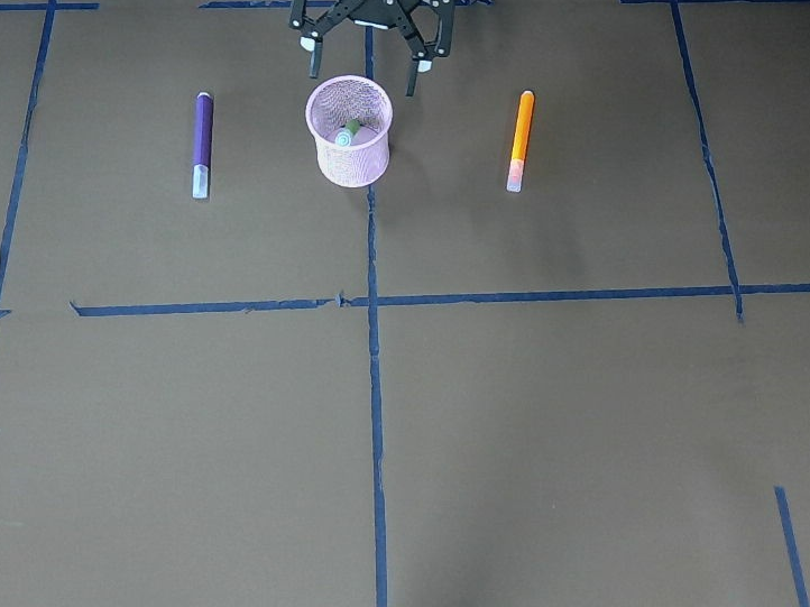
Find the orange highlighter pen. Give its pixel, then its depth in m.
(525, 118), 0.927 m
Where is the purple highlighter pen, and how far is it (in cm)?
(203, 130), 90.2 cm
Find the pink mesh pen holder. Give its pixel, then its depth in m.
(350, 116), 0.906 m
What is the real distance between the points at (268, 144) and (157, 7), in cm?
24.6
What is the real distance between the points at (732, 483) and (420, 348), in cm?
33.8
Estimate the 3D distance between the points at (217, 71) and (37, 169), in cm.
23.3
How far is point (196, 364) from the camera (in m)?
0.80
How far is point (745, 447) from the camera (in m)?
0.79
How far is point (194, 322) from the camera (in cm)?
81.8
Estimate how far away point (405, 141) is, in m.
0.91
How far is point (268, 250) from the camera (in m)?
0.85
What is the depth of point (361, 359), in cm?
81.0
